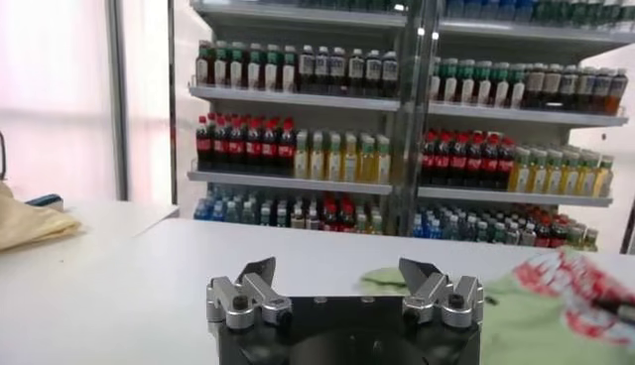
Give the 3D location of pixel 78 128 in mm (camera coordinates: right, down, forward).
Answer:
(-1519, -378, 2061)

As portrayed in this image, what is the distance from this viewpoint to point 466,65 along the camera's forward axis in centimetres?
141.4

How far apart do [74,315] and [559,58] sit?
2130 mm

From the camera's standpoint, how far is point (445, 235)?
1507 millimetres

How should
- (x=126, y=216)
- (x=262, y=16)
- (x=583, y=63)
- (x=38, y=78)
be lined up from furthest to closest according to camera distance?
(x=38, y=78) → (x=583, y=63) → (x=262, y=16) → (x=126, y=216)

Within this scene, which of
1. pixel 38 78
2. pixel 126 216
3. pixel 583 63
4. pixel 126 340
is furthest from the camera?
pixel 38 78

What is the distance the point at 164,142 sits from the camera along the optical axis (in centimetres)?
221.7

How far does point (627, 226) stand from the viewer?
1.391 metres

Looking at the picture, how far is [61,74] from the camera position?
198.3cm

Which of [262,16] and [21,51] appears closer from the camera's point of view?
[262,16]

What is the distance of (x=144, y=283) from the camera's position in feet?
1.382

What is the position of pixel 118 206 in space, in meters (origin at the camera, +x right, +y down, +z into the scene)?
(-0.418, 0.040, 0.682)

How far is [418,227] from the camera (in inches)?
58.88

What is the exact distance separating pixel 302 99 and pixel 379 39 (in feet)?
1.762

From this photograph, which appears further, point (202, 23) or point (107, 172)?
point (107, 172)

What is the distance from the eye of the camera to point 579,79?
139.9cm

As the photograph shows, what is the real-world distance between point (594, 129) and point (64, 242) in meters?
2.100

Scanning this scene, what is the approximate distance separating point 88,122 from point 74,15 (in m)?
0.621

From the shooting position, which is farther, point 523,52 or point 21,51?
point 21,51

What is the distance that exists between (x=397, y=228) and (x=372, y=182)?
0.232 m

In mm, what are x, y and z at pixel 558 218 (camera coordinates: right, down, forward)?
(1122, 144, 1513)

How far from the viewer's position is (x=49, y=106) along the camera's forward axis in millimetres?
2016

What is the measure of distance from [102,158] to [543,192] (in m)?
2.517
